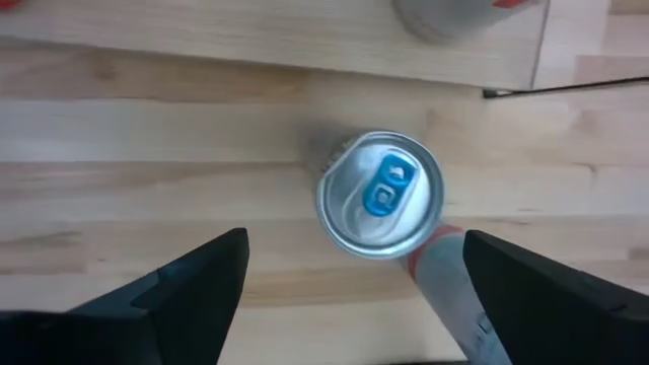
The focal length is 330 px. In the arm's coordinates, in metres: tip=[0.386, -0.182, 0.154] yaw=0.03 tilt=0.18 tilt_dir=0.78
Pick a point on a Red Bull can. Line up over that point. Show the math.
Red Bull can: pixel (380, 193)
Spot straight below the gripper: (345, 220)
Error right in the picture ~ 0.013 m
Error up in the picture ~ 0.011 m
Picture right, in the arm's axes = (cos(yaw), sin(yaw)) = (cos(0.03), sin(0.03)) = (1.000, 0.030)
Picture up, in the arm's axes = (-sin(yaw), cos(yaw)) = (-0.030, 1.000)
Move = error right * picture right + error up * picture up = 0.013 * (1.000, 0.030) + 0.011 * (-0.030, 1.000) = (0.013, 0.011) m
New position = tip + move = (0.386, -0.182) + (0.013, 0.011) = (0.399, -0.171) m
Distance to move = sqrt(0.013**2 + 0.011**2) = 0.017 m
Lined up to begin with (within 0.02 m)? 0.017 < 0.02, so yes
